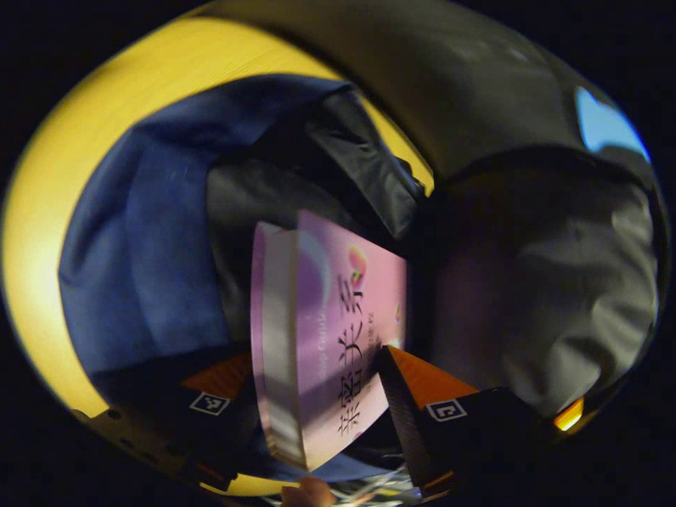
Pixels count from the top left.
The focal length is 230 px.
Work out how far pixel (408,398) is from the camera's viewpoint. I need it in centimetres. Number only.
7.5

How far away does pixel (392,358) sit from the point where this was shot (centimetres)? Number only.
12.3

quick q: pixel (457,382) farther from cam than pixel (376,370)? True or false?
False

